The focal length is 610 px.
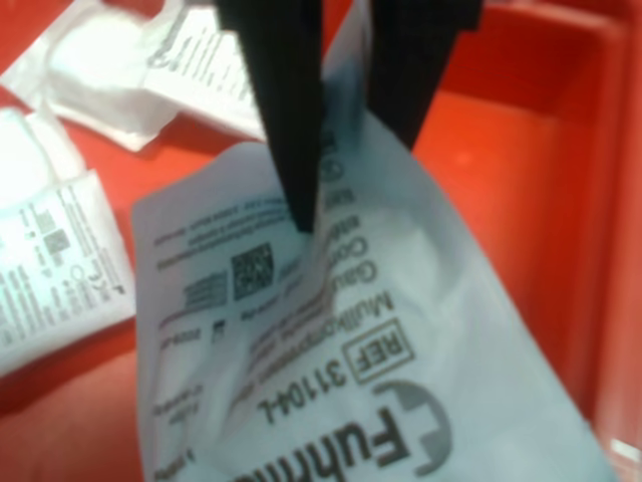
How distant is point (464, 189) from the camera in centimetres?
31.3

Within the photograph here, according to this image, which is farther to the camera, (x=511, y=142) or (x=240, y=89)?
(x=511, y=142)

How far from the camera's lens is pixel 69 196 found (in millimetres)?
261

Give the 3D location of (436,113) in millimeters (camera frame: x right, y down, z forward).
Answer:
(62, -65, 331)

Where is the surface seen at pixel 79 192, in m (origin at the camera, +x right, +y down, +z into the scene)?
(-0.103, -0.018, 0.262)

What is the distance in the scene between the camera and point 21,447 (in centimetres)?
24.7

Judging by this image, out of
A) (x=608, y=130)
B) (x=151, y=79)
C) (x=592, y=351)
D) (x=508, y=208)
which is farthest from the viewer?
(x=508, y=208)

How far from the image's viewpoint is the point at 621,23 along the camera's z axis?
26.1 cm

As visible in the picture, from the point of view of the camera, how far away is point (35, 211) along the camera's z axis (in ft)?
0.85

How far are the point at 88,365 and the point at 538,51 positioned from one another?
9.73 inches

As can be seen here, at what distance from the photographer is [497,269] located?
29.5 cm

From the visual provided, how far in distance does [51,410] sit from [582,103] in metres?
0.26

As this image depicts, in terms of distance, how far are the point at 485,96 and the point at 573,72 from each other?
0.153 ft

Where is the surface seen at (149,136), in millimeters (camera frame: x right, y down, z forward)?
(-85, -49, 305)

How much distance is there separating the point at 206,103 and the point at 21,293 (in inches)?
4.47

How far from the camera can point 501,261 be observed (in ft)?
0.97

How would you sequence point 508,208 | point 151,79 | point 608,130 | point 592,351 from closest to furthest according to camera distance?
point 592,351, point 608,130, point 151,79, point 508,208

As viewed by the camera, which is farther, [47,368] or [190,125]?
[190,125]

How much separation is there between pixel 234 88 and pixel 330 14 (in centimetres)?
5.9

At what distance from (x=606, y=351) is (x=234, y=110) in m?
0.19

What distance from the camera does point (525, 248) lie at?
0.970 feet

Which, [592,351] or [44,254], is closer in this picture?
[592,351]

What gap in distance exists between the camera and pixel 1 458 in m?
0.24
